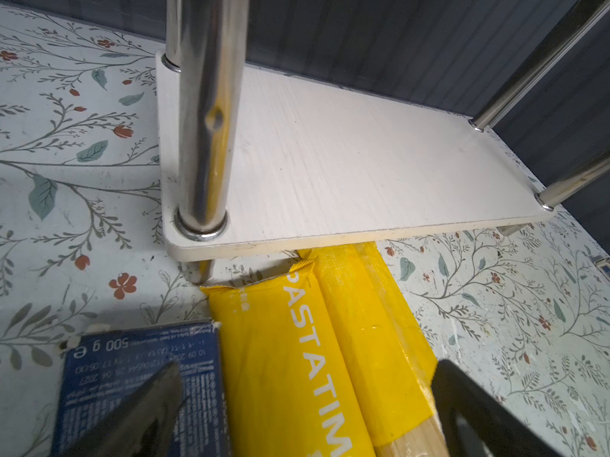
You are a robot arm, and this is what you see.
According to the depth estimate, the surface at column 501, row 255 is 37.1 centimeters from the camera.
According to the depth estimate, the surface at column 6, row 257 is 16.2 centimeters from the camera.
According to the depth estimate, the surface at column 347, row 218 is 20.0 centimeters from the camera.
